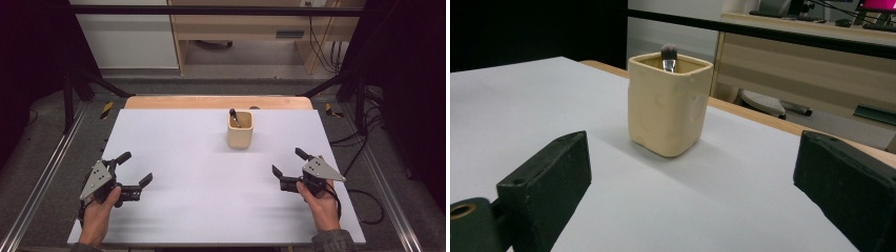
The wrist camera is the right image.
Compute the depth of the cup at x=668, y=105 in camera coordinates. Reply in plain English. Seen from the camera, the cup at x=668, y=105 lies at a depth of 24.0 centimeters.
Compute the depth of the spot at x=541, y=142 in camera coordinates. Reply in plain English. Seen from the camera, the spot at x=541, y=142 lies at a depth of 28.9 centimeters.
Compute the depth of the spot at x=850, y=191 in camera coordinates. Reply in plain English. Seen from the camera, the spot at x=850, y=191 lies at a depth of 6.1 centimeters.
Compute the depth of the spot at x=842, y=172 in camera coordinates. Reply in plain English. Seen from the camera, the spot at x=842, y=172 lies at a depth of 6.3 centimeters.
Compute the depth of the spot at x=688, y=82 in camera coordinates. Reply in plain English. Seen from the camera, the spot at x=688, y=82 lies at a depth of 23.2 centimeters.
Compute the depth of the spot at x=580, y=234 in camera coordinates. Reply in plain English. Seen from the camera, the spot at x=580, y=234 lies at a depth of 18.4 centimeters.
